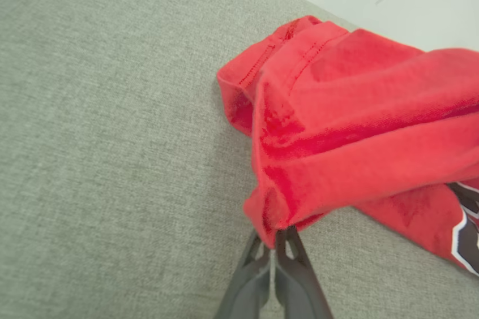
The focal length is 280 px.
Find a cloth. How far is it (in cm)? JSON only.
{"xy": [409, 133], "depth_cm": 11.2}
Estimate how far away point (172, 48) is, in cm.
15.1
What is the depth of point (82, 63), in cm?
12.6
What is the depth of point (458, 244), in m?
0.14
